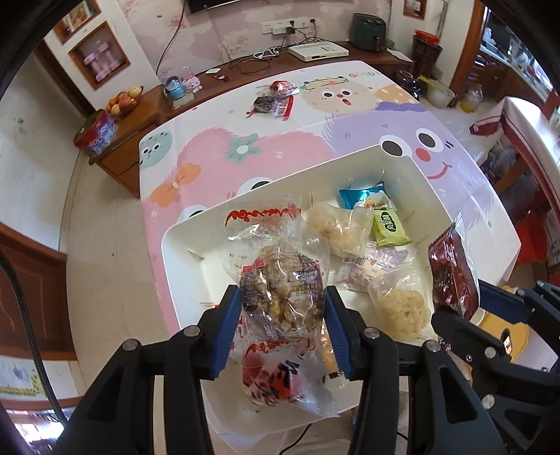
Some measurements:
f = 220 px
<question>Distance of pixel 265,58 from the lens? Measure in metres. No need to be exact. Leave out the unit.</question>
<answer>1.02</answer>
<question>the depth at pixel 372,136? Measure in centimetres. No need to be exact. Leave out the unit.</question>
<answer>34</answer>
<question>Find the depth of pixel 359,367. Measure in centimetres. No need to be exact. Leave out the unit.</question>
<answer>6</answer>
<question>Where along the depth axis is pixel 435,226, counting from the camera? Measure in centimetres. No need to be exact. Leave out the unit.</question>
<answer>21</answer>
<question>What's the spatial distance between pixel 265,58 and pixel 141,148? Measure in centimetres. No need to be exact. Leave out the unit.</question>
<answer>114</answer>
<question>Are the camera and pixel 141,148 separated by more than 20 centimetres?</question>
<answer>Yes.</answer>
